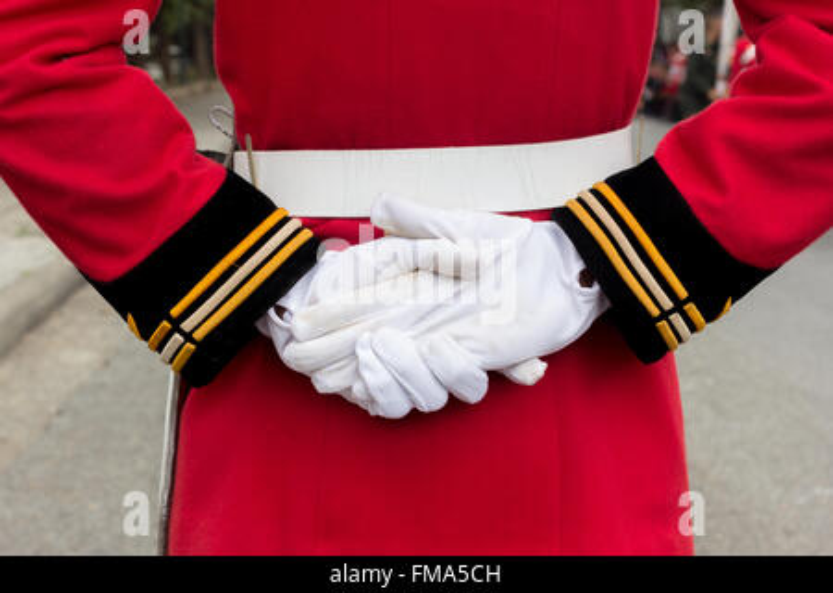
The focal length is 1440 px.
Query: Estimate how far the black cuff at (213, 280) lies from the white glove at (460, 321) in the physical scene.
Result: I get 189 mm.
Query: Tell me the distance from the viewpoint to the white belt at (437, 175).
Result: Roughly 1129 mm.
Query: distance camera the white glove at (460, 321)
Result: I'd estimate 1087 mm.
Query: If I'm looking through this camera, how far away is the black cuff at (213, 280)?
Result: Looks like 1093 mm.
Query: From where this photo was taken, how far away is the spot at (722, 156)?
Result: Maybe 1094 mm.
